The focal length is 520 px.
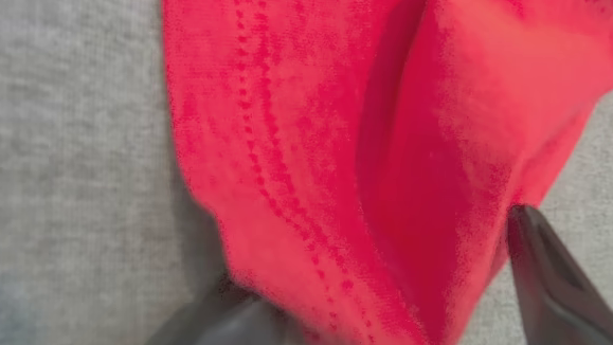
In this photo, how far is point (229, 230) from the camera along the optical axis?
80mm

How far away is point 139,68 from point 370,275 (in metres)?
0.048

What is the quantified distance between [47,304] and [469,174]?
0.065 meters

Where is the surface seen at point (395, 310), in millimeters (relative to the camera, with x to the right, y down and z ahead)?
(15, 24, 87)

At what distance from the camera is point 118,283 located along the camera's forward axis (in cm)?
7.5

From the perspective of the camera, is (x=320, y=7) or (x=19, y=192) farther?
(x=320, y=7)

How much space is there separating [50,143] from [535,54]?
0.273 feet

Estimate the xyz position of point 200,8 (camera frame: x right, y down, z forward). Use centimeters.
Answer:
(-1.6, -2.5, 8.4)

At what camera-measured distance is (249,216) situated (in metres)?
0.082

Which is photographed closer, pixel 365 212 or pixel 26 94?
pixel 26 94

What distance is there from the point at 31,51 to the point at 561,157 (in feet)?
0.362

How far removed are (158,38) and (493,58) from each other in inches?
2.16

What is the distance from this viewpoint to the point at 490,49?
0.089 meters

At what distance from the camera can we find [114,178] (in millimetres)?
76

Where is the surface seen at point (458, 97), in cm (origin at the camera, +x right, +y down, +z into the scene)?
(2.6, -1.3, 8.6)

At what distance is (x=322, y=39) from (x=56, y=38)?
0.041m

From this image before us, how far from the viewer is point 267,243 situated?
0.268 feet

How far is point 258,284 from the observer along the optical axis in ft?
0.259

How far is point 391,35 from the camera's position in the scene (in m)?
0.099

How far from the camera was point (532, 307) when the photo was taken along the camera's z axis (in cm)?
7.9
